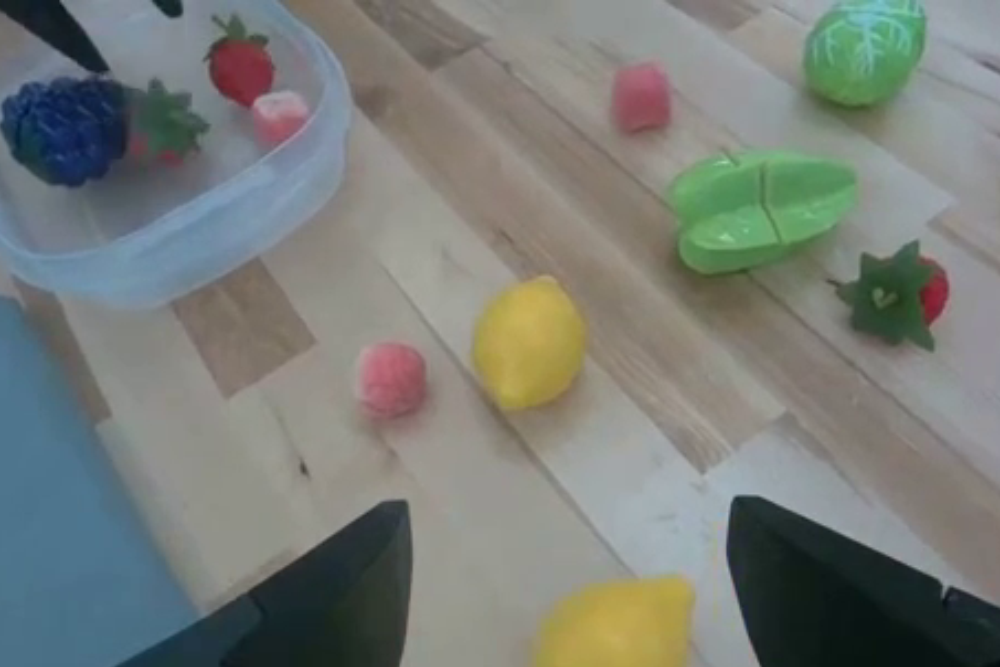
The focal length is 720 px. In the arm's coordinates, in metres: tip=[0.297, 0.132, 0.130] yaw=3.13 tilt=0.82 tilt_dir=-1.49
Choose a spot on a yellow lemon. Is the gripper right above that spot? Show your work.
Yellow lemon: pixel (612, 641)
Where the gripper would land: (578, 635)
Gap right in the picture: about 0.009 m
Gap up in the picture: about -0.002 m
Picture right, in the arm's axes = (cos(yaw), sin(yaw)) = (cos(3.13), sin(3.13)) = (-1.000, 0.012)
Picture up, in the arm's axes = (-sin(yaw), cos(yaw)) = (-0.012, -1.000)
Move = gap right * picture right + gap up * picture up = 0.009 * (-1.000, 0.012) + (-0.002) * (-0.012, -1.000) = (-0.009, 0.002) m
Goal = tip + move = (0.297, 0.132) + (-0.009, 0.002) = (0.288, 0.134) m
Distance to move = sqrt((-0.009)^2 + 0.002^2) = 0.009 m
Lined up (within 0.02 m)? 0.009 < 0.02, so yes
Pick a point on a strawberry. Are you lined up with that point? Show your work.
Strawberry: pixel (239, 58)
Where the gripper would land: (578, 635)
Gap right in the picture: about -0.157 m
Gap up in the picture: about 0.280 m
Picture right, in the arm's axes = (cos(yaw), sin(yaw)) = (cos(3.13), sin(3.13)) = (-1.000, 0.012)
Picture up, in the arm's axes = (-sin(yaw), cos(yaw)) = (-0.012, -1.000)
Move = gap right * picture right + gap up * picture up = -0.157 * (-1.000, 0.012) + 0.280 * (-0.012, -1.000) = (0.154, -0.282) m
Goal = tip + move = (0.297, 0.132) + (0.154, -0.282) = (0.451, -0.150) m
Distance to move = sqrt(0.154^2 + (-0.282)^2) = 0.321 m
Lined up (within 0.02 m)? 0.321 >= 0.02, so no
